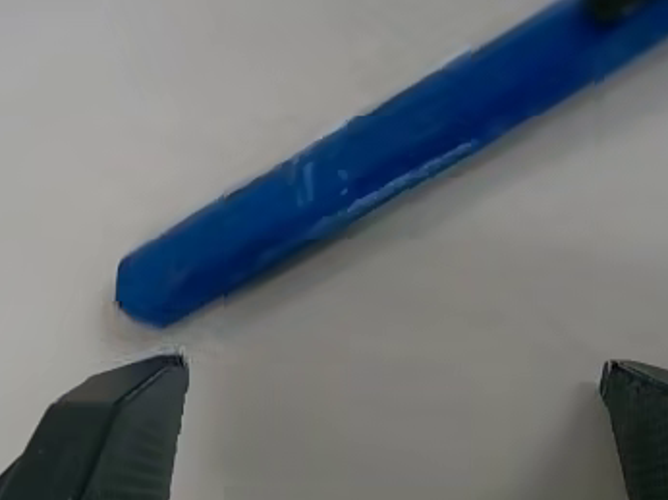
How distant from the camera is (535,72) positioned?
116mm

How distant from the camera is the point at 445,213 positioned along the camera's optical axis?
4.64 inches

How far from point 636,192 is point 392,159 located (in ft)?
0.118

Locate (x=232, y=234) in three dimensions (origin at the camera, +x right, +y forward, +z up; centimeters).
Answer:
(-1.6, 12.0, 0.2)

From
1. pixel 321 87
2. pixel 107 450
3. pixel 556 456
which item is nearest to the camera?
pixel 107 450

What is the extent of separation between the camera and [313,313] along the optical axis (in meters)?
0.116

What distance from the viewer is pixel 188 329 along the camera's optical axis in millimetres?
120

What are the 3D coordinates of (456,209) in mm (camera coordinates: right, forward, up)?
(19, 118, 6)

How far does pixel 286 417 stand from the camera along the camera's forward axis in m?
0.108

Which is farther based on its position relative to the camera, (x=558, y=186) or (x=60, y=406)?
(x=558, y=186)

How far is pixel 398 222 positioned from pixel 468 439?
3.6cm

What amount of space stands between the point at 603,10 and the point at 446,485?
0.073m

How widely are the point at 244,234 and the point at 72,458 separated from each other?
0.057m

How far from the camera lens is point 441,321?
0.363 feet

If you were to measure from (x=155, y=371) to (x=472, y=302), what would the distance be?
46 mm

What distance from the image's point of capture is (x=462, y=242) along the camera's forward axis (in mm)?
115

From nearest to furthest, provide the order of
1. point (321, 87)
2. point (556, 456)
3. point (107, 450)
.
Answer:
point (107, 450)
point (556, 456)
point (321, 87)

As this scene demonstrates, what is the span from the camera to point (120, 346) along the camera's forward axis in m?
0.120

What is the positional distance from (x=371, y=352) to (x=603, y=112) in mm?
51

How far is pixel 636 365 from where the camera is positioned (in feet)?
0.325

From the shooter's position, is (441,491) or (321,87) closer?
(441,491)

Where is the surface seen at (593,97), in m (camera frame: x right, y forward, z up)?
(0.040, 0.120, 0.023)
